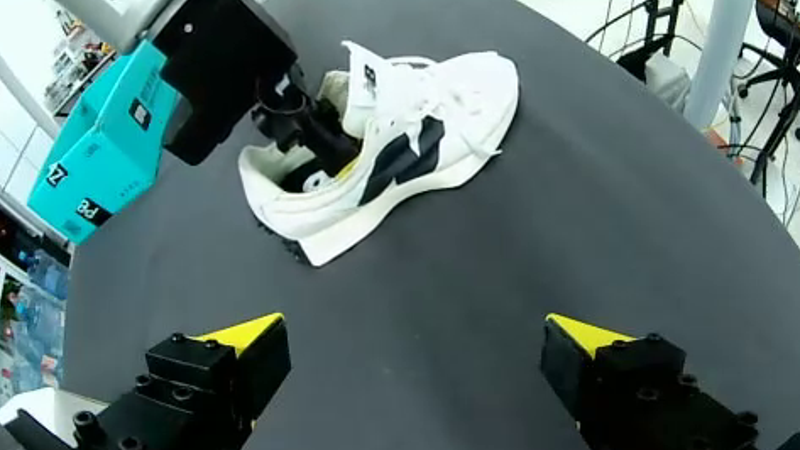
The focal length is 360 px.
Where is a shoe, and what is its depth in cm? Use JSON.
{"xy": [428, 119], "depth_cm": 30.6}
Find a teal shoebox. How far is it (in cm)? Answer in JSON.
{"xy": [132, 117], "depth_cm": 48.3}
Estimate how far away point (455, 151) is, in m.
0.317
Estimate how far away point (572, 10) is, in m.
1.761
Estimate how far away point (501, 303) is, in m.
0.262
